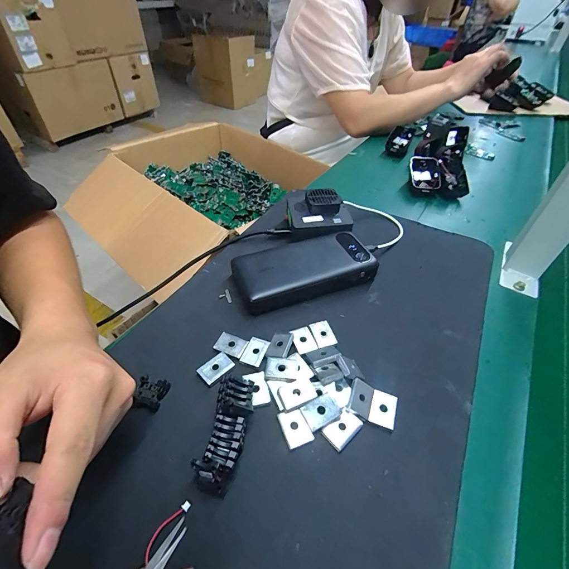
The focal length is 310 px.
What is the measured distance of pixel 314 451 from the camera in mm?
230

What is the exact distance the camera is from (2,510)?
14.7 centimetres

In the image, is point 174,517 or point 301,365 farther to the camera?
point 301,365

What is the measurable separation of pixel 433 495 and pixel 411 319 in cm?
15.7

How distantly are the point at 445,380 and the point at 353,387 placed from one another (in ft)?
0.28

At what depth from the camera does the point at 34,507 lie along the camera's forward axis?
132mm

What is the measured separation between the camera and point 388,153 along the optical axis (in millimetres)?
628

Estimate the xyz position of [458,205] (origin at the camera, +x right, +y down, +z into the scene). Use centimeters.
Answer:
(28.0, -12.8, 50.0)

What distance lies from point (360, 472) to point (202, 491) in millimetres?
110

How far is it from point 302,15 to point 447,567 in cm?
90.8

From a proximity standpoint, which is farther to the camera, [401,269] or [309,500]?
[401,269]

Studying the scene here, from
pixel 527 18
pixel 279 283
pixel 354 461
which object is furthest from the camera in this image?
pixel 527 18

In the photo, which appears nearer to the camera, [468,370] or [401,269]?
[468,370]

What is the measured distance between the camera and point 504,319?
13.06 inches

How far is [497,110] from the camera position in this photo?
87.5 centimetres

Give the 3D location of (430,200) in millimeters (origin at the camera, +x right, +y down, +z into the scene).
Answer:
(237, -136, 503)

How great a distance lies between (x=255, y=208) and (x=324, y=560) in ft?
2.65

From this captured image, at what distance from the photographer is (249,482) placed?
0.708ft

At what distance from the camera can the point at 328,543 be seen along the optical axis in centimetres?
19.4

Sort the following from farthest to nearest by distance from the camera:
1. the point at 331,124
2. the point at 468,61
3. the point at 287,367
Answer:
the point at 331,124 > the point at 468,61 > the point at 287,367

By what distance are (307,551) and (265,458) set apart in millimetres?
58

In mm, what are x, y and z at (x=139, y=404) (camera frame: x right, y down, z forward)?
(-118, 97, 252)

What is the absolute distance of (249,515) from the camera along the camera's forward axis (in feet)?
0.67
